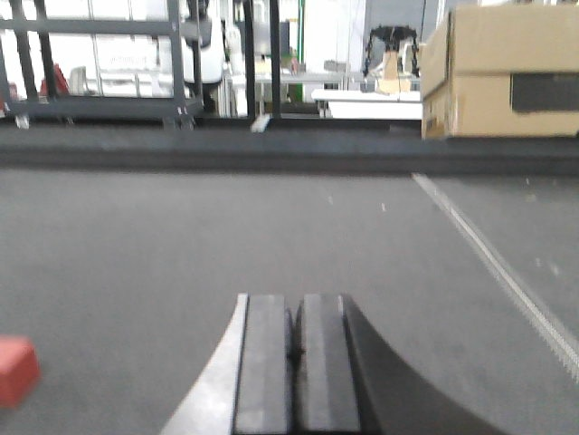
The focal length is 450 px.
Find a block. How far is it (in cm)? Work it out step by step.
Location: (19, 362)
Edges: (19, 337), (19, 403)
Apparent size = 403 - 337 = 66 px
Physical size ~ 5.0 cm
Distance from the camera = focal length * physical size / apparent size = 450 * 5.0 / 66 = 34.1 cm
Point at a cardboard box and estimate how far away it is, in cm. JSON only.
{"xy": [501, 63], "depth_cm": 86.7}
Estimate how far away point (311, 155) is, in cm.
94.4
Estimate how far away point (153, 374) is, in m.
0.371
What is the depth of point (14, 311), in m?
0.463
